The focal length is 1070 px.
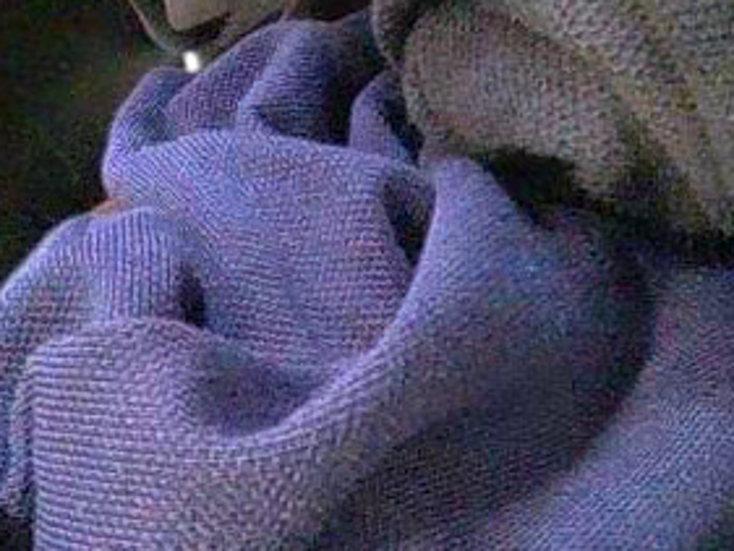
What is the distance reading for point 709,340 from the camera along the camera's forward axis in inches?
3.87

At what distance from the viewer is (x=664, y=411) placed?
0.097 metres

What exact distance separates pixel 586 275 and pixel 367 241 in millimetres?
20

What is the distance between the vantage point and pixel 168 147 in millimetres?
106

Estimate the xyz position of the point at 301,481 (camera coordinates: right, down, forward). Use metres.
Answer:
(-0.004, 0.014, 0.071)

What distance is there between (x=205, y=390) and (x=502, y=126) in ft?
0.121

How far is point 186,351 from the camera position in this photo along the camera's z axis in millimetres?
77

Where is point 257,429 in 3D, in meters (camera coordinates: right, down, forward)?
(-0.008, 0.011, 0.077)

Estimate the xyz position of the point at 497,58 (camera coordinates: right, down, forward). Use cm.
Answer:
(1.1, -1.9, 9.4)

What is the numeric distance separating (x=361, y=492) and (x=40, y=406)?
25 mm

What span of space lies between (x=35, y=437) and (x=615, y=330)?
0.051 m

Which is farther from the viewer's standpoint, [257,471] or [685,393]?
[685,393]

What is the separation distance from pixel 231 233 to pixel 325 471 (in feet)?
0.097

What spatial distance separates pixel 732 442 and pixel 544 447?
0.017 meters

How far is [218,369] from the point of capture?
3.07 inches

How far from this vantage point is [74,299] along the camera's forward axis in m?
0.085

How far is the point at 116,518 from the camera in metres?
0.072

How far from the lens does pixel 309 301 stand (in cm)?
9.0

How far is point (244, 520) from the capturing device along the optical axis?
7.0 cm
